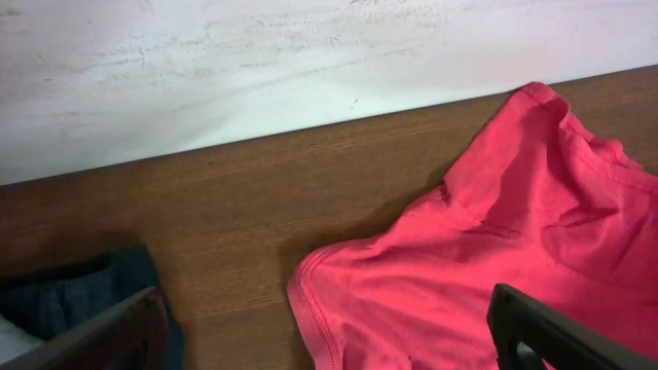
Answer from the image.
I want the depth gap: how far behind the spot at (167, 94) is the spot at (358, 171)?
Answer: roughly 9.3 cm
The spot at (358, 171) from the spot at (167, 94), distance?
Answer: roughly 17.0 cm
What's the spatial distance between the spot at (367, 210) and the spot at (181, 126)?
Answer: roughly 17.1 cm
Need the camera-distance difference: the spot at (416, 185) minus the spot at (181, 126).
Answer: roughly 4.4 cm
